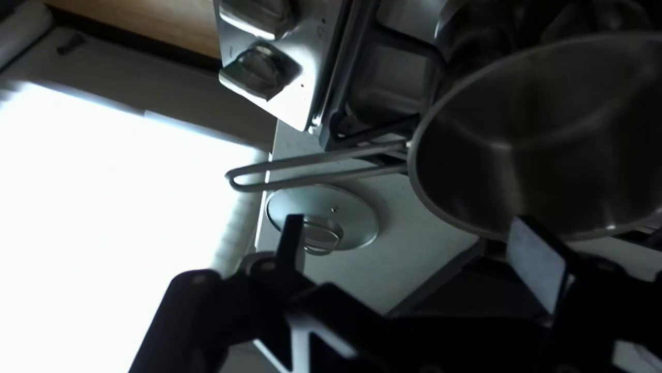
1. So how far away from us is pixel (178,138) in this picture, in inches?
That's 53.8 in.
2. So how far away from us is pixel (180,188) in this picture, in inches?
That's 50.0 in.
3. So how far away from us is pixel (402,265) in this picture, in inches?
That's 25.6 in.
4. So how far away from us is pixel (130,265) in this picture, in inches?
That's 44.6 in.
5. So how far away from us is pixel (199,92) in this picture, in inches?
That's 58.5 in.
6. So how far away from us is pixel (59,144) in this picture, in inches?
That's 50.5 in.
